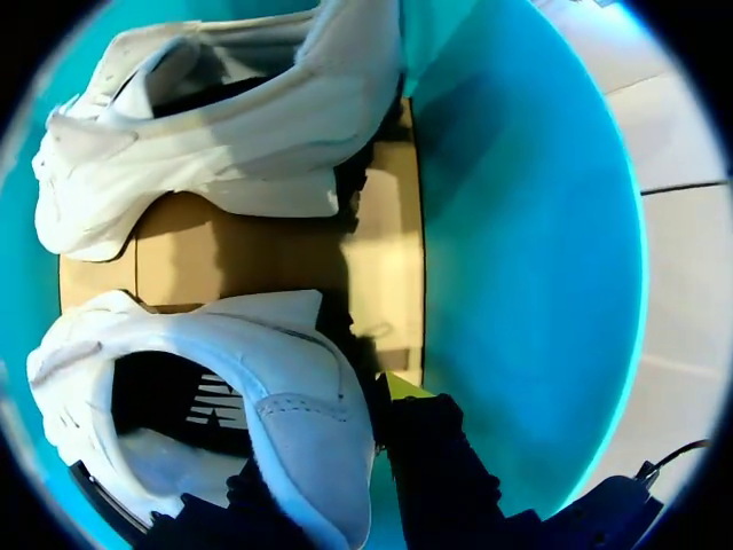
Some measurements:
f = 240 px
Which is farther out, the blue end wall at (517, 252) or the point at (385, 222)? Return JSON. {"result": "point at (385, 222)"}
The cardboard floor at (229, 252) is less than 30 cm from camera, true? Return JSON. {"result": true}
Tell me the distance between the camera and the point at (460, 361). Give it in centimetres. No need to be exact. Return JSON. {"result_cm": 12}
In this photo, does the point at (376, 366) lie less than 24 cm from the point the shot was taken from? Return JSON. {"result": true}
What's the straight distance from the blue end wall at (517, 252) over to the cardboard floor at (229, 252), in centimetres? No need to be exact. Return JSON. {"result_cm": 15}
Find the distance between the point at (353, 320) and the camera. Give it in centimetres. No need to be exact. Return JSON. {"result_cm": 15}
